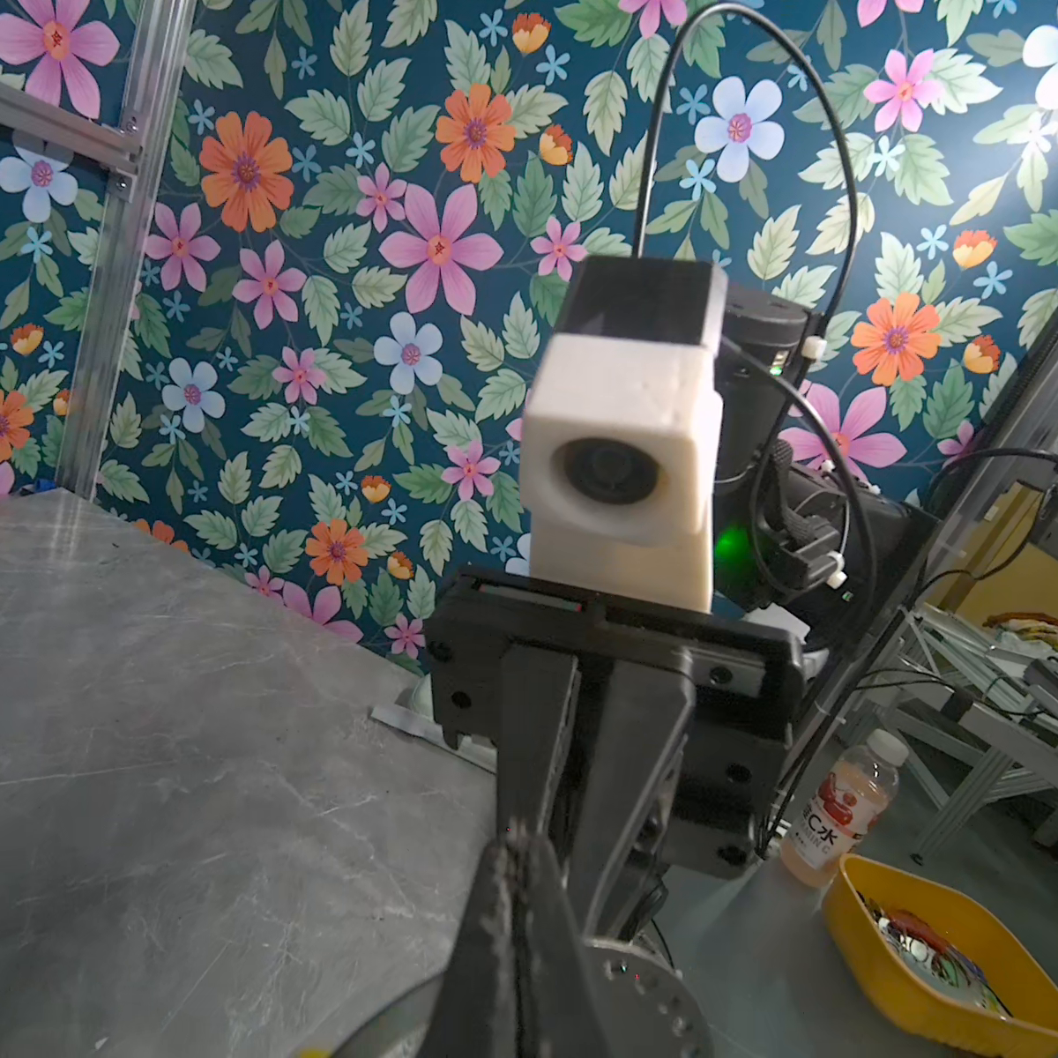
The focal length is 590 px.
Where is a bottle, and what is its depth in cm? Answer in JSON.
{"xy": [858, 787], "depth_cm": 68.9}
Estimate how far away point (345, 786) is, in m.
0.561
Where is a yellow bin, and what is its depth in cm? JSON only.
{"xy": [1046, 1023], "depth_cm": 62.1}
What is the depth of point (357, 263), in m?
0.710
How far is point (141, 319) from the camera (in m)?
0.765
